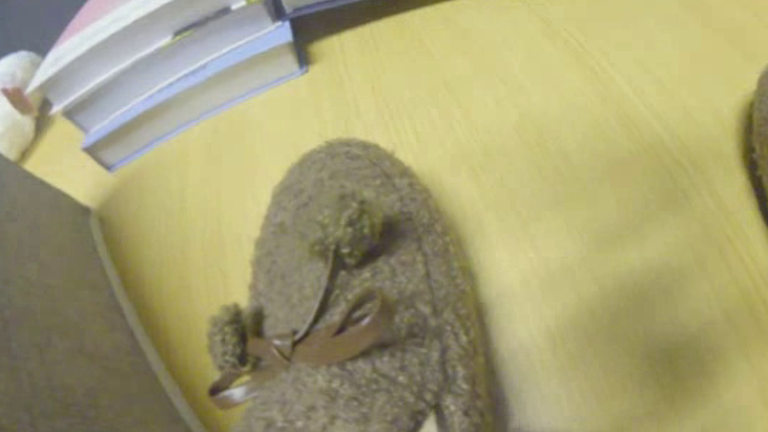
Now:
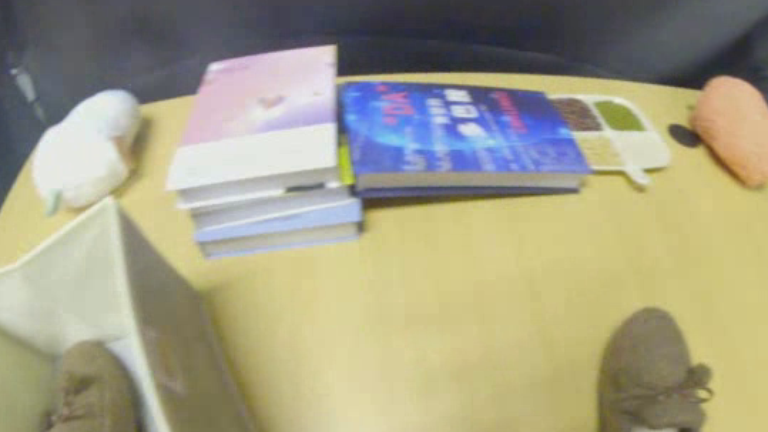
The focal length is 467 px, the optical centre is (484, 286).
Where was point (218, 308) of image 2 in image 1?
[116, 222]
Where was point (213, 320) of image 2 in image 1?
[107, 238]
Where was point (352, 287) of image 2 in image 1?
[298, 132]
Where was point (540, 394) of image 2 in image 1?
[666, 224]
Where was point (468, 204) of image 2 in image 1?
[454, 3]
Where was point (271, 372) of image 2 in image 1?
[187, 291]
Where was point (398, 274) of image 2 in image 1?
[367, 97]
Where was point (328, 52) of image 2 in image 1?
out of view
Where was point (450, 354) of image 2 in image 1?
[480, 185]
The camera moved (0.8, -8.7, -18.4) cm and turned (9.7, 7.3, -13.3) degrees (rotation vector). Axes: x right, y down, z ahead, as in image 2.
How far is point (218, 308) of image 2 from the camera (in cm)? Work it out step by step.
In image 1: (116, 222)
Lens distortion: too large to triangulate
Depth by eye: about 39.0 cm
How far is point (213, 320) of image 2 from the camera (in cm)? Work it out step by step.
In image 1: (107, 238)
Lens distortion: too large to triangulate
Depth by eye: about 38.3 cm
